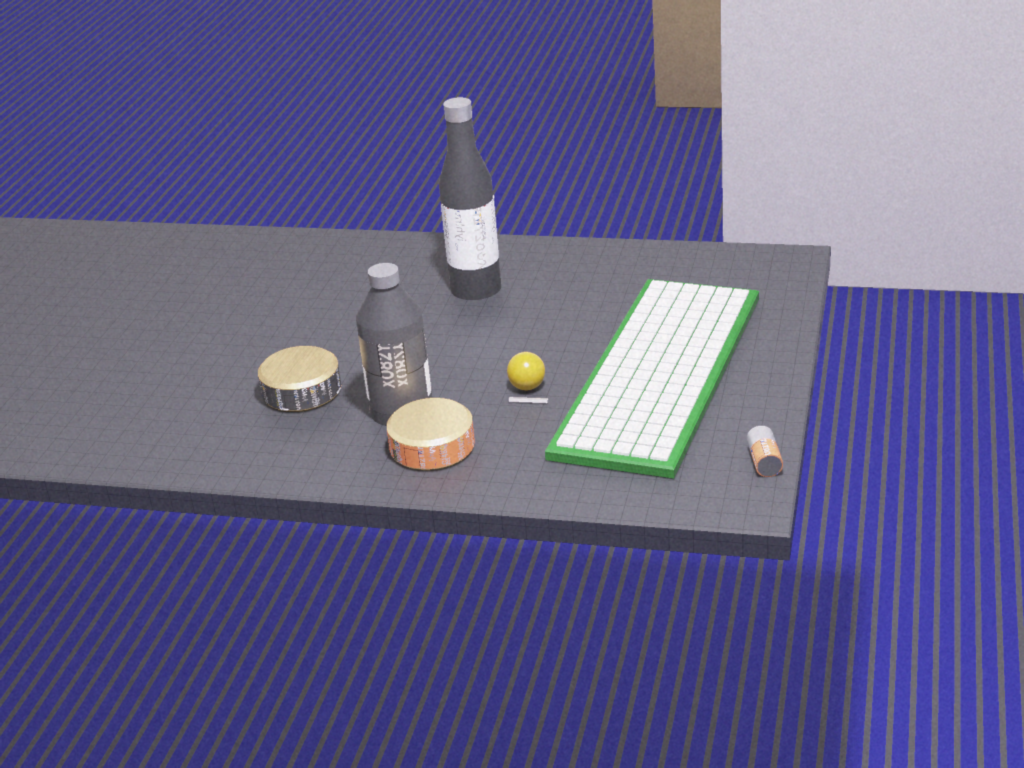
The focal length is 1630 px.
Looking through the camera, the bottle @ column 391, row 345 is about 1.62m away.
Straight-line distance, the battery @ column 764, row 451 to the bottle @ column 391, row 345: 0.38m.
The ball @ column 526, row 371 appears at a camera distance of 1.68m.
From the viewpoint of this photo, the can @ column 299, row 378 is 1.70m away.
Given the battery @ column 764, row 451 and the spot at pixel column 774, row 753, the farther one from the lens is the spot at pixel column 774, row 753.
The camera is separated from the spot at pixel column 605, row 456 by 1.57m.
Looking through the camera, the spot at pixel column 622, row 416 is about 1.62m away.
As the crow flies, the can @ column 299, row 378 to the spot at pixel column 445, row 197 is 0.28m.
